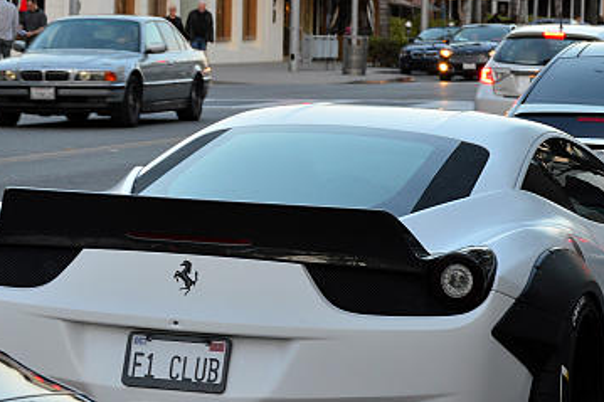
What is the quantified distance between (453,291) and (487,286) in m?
0.13

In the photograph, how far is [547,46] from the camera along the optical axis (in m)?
24.5

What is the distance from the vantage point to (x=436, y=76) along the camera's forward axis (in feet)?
177

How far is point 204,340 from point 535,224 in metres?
1.39

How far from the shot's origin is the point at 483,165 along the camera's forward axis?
670 centimetres

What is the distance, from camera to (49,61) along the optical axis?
82.5ft

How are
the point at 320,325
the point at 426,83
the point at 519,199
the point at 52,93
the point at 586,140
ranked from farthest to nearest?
1. the point at 426,83
2. the point at 52,93
3. the point at 586,140
4. the point at 519,199
5. the point at 320,325

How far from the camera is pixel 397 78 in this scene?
50.7 m

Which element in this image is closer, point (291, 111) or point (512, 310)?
point (512, 310)

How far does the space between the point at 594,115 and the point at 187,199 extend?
567 cm

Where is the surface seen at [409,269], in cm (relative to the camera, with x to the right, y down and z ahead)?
(33, 21, 564)

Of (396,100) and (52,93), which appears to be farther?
(396,100)

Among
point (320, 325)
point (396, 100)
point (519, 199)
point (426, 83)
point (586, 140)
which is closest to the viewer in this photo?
point (320, 325)

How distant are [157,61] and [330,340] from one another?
833 inches

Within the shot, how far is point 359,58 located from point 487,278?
46055 mm

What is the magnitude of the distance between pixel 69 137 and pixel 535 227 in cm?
1770

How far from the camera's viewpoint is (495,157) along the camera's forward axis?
6.79m

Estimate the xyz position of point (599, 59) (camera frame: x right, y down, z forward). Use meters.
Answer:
(1.97, -0.94, 12.15)

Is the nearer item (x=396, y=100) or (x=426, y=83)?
(x=396, y=100)

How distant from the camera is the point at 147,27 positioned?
26665 mm

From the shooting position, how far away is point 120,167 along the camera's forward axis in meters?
19.4

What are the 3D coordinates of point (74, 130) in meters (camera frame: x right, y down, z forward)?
(-3.10, -0.97, 25.16)

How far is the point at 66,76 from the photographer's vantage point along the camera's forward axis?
2511 cm
